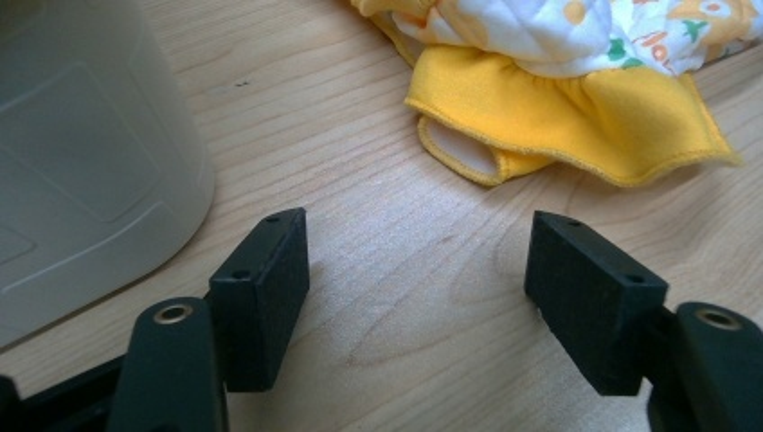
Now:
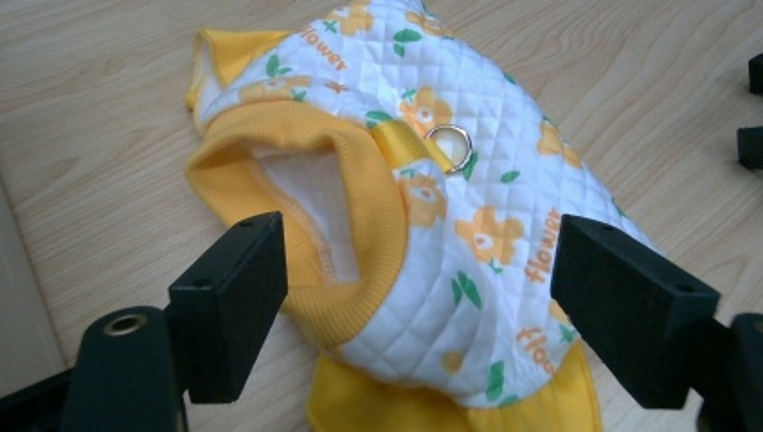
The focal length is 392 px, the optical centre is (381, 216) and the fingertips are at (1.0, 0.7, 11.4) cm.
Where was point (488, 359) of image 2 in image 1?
[608, 31]
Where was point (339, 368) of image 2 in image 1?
[444, 51]
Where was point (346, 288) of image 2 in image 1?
out of view
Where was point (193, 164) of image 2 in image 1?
out of view
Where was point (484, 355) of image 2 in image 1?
[605, 22]
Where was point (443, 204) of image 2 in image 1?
out of view
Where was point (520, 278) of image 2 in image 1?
[630, 7]
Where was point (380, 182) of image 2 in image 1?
out of view
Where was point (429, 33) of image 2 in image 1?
out of view
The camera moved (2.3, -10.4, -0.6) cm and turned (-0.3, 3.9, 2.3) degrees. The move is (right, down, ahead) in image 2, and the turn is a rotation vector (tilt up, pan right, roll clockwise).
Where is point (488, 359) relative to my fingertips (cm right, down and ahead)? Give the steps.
In image 1: (608, 31)
Lens distortion: small
Without the rotation = (608, 31) rotated by (0.3, -3.9, -2.3) degrees = (567, 27)
Parallax in y = 27 − 359 = -332 px
Pixels from centre = 27 − 216 = -189 px
Depth = (focal length × move down − pixels from centre × move ahead) / parallax = (392 × (-10.4) − (-189) × (-0.6)) / (-332) = (-4076.8 − 113.4) / (-332) = -4190.2 / (-332) = 12.6 cm
Right of the camera = (x − centre x) × depth / focal length = (488 − 381) × 12.6 / 392 = 3.4 cm
Down from the camera = (y − centre y) × depth / focal length = (359 − 216) × 12.6 / 392 = 4.6 cm
From the fingertips = (right, down, depth) − fingertips = (3.4, 4.6, 12.6) − (1.0, 0.7, 11.4) = (2.4, 3.9, 1.2) cm
If I closed now, would that point be between the fingertips? no
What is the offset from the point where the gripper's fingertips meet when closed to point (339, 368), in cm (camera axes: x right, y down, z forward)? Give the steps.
In image 1: (444, 51)
Lens distortion: small
Without the rotation = (444, 51) rotated by (0.3, -3.9, -2.3) degrees = (410, 48)
Parallax in y = 48 − 368 = -320 px
Pixels from centre = 48 − 216 = -168 px
Depth = (focal length × move down − pixels from centre × move ahead) / parallax = (392 × (-10.4) − (-168) × (-0.6)) / (-320) = (-4076.8 − 100.8) / (-320) = -4177.6 / (-320) = 13.1 cm
Right of the camera = (x − centre x) × depth / focal length = (339 − 381) × 13.1 / 392 = -1.4 cm
Down from the camera = (y − centre y) × depth / focal length = (368 − 216) × 13.1 / 392 = 5.1 cm
From the fingertips = (right, down, depth) − fingertips = (-1.4, 5.1, 13.1) − (1.0, 0.7, 11.4) = (-2.4, 4.4, 1.7) cm
If I closed now, would that point be between the fingertips? no
